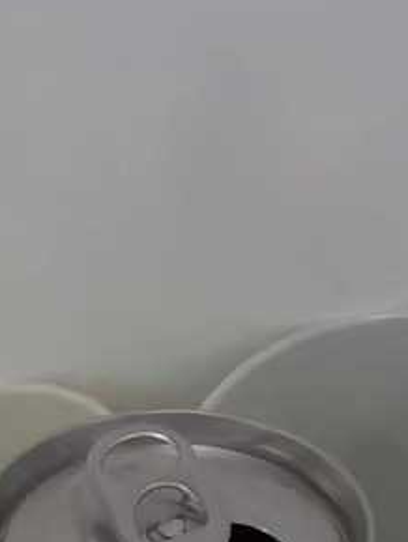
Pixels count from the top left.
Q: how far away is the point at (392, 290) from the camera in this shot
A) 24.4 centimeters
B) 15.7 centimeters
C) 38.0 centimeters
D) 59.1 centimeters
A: C) 38.0 centimeters
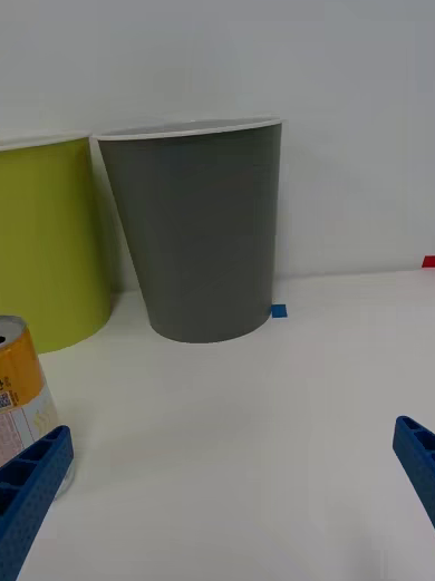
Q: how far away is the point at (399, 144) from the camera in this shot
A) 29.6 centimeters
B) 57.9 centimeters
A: B) 57.9 centimeters
